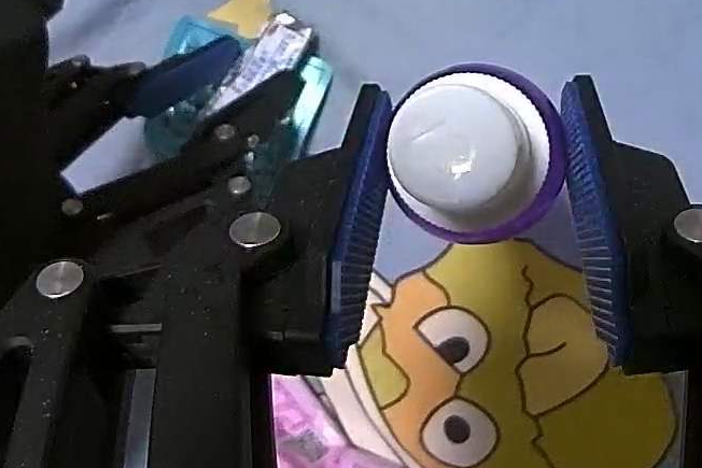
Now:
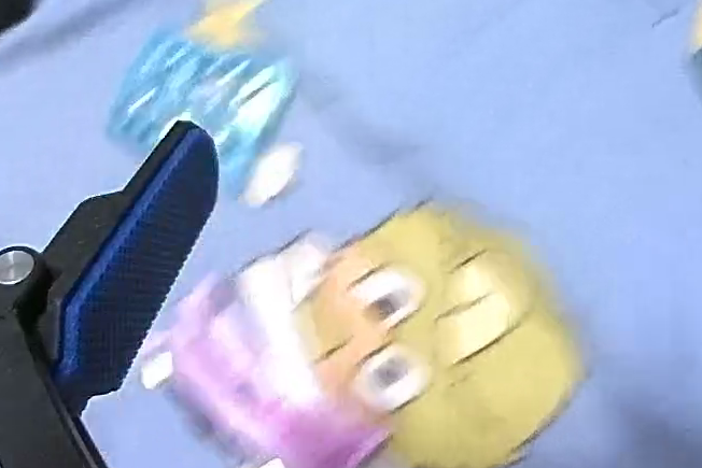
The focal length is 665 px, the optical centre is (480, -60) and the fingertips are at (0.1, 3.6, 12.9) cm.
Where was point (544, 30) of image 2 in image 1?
out of view
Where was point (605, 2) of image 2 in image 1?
out of view
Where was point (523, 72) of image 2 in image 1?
[613, 50]
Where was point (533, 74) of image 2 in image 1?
[625, 52]
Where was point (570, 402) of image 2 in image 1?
[663, 460]
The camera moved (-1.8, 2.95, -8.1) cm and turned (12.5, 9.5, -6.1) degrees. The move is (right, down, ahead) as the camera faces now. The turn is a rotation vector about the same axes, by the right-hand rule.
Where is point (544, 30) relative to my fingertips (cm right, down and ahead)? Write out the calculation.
Same point in image 1: out of view, so can't triangulate
Estimated depth ≈ 30.8 cm
Right of the camera = (x - centre x) * depth / focal length = (544 - 480) * 30.8 / 665 = 3.0 cm
Down from the camera = (y - centre y) * depth / focal length = (30 - (-60)) * 30.8 / 665 = 4.2 cm
Offset = (right, down, depth) - fingertips = (3.0, 4.2, 30.8) - (0.1, 3.6, 12.9) = (2.9, 0.6, 17.9) cm
If I closed now, would that point be between the fingertips? no
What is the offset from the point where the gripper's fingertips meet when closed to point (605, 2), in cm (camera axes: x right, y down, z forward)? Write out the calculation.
Same point in image 1: out of view, so can't triangulate
Estimated depth ≈ 30.8 cm
Right of the camera = (x - centre x) * depth / focal length = (605 - 480) * 30.8 / 665 = 5.8 cm
Down from the camera = (y - centre y) * depth / focal length = (2 - (-60)) * 30.8 / 665 = 2.9 cm
Offset = (right, down, depth) - fingertips = (5.8, 2.9, 30.8) - (0.1, 3.6, 12.9) = (5.7, -0.7, 17.9) cm
If I closed now, would that point be between the fingertips? no
